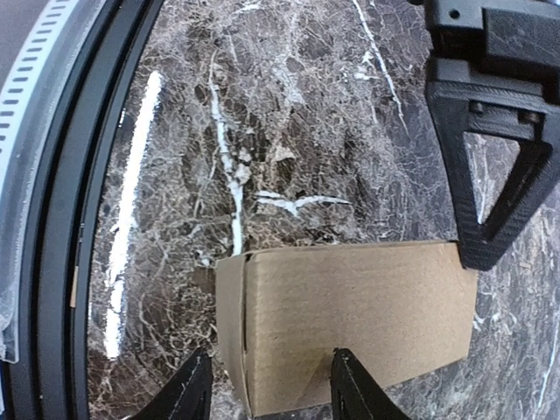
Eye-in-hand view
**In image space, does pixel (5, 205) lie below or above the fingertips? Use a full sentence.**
Pixel (5, 205) appears above the fingertips in the image.

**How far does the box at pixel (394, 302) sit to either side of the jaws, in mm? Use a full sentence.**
Measured sideways from the fingers, the position of the box at pixel (394, 302) is 46 mm right.

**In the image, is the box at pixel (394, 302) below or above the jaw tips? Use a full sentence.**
In the image, the box at pixel (394, 302) is above the jaw tips.

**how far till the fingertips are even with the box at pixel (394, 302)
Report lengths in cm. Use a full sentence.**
The remaining forward travel before the fingers are even with the box at pixel (394, 302) is 1.6 cm.

